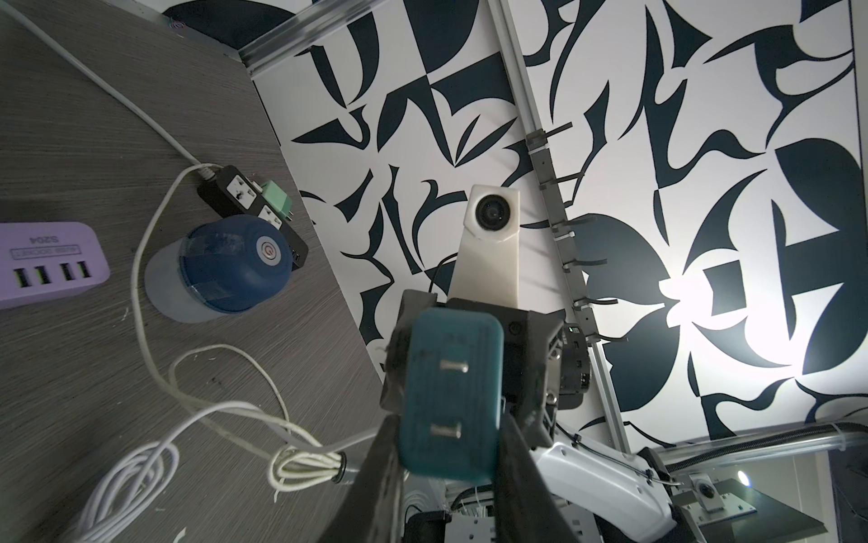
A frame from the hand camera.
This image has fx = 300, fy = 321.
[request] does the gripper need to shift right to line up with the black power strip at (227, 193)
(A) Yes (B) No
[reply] B
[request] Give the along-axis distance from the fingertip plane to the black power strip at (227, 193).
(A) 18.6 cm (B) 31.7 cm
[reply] B
